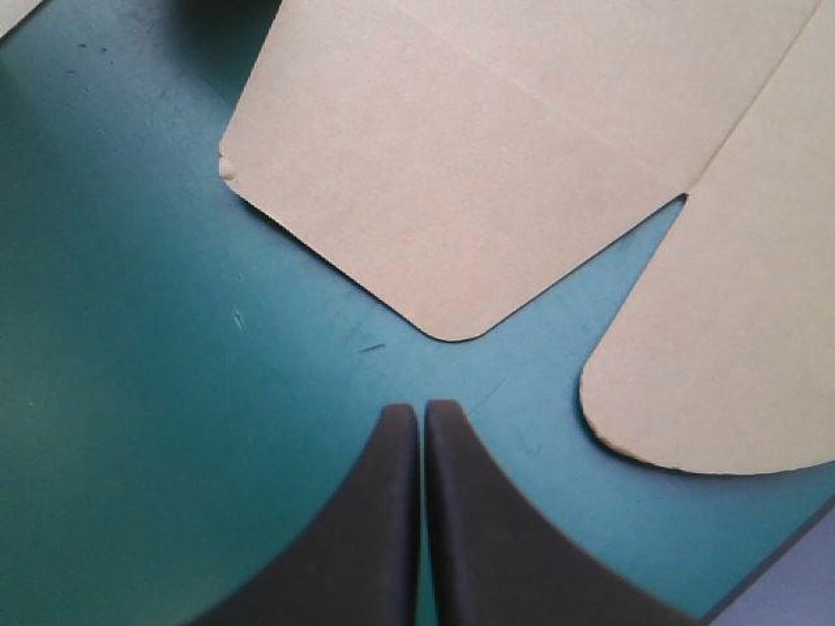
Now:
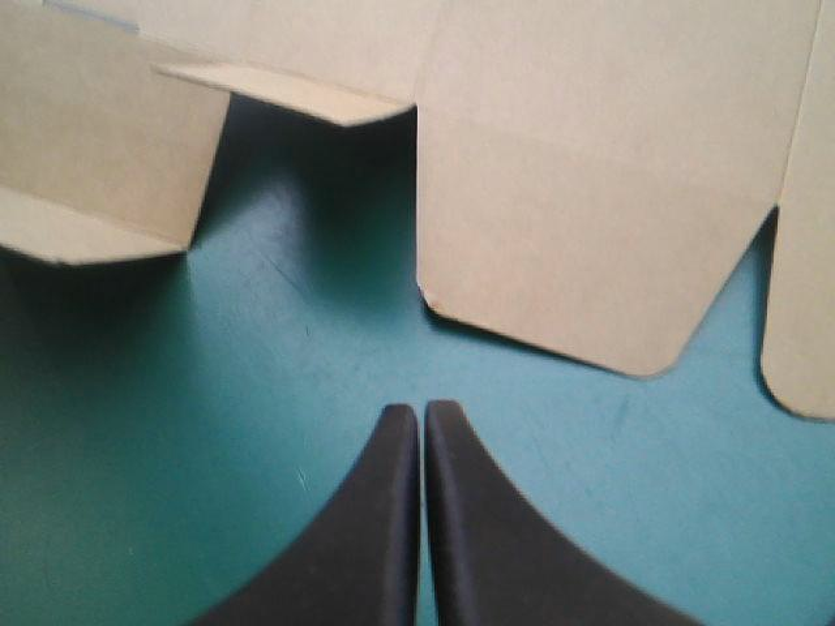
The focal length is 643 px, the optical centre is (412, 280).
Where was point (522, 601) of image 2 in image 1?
on the gripper
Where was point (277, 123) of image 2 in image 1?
out of view
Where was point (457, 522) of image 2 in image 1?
on the gripper
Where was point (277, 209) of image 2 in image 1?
out of view
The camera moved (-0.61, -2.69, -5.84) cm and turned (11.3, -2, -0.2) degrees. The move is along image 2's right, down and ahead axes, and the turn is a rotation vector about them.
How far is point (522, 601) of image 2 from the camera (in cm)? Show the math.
In image 1: it moves with the camera, so can't triangulate
Estimated depth ~ 6.1 cm
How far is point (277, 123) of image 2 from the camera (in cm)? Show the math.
In image 1: out of view, so can't triangulate
Estimated depth ~ 40.1 cm
